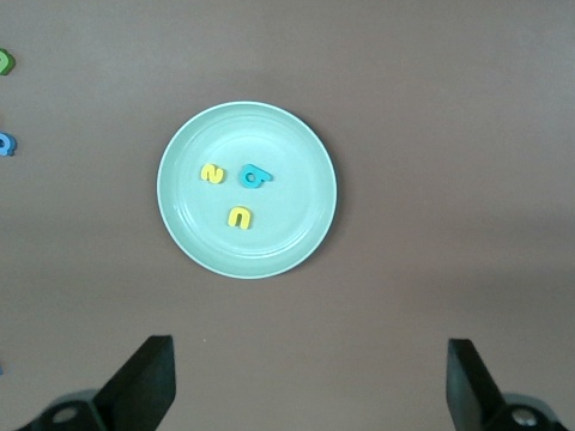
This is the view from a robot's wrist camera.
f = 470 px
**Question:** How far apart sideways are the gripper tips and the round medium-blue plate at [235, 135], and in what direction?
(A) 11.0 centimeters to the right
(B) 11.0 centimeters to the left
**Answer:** B

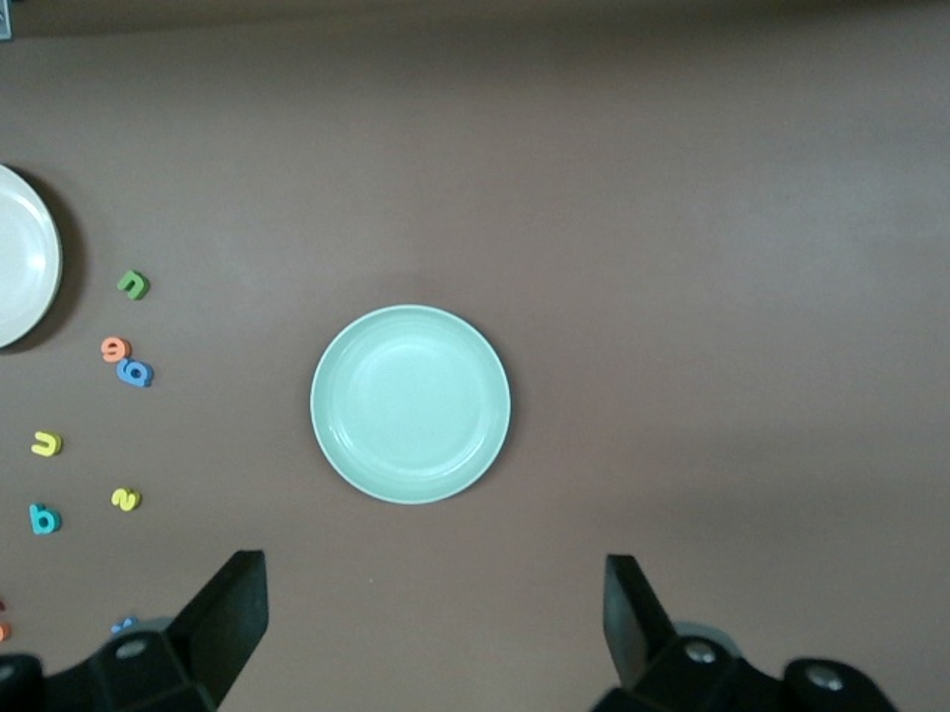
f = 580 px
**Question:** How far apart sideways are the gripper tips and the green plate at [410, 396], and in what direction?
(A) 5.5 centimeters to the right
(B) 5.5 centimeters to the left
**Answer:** B

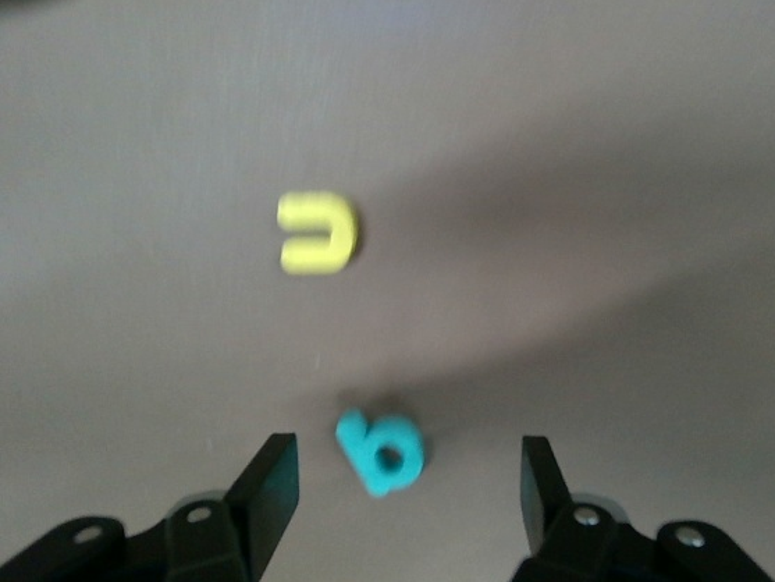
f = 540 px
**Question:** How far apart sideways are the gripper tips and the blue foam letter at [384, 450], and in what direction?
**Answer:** 1.2 centimeters to the left

